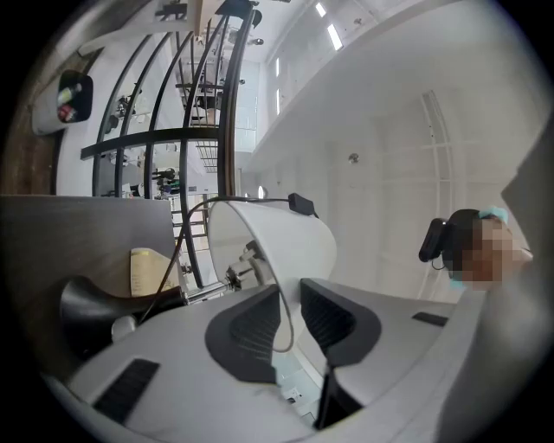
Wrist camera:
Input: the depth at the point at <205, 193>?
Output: 595.2 centimeters
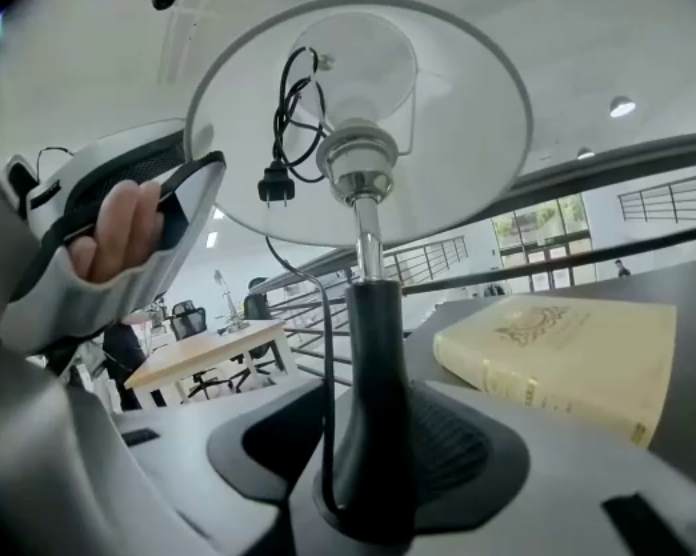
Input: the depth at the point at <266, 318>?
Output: 182.0 centimeters
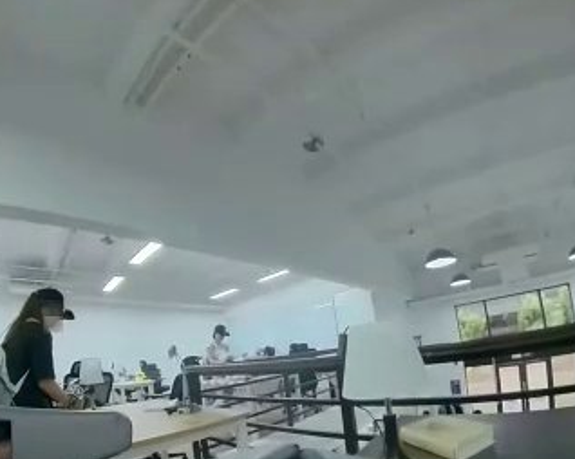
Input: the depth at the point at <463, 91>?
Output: 280.1 centimeters
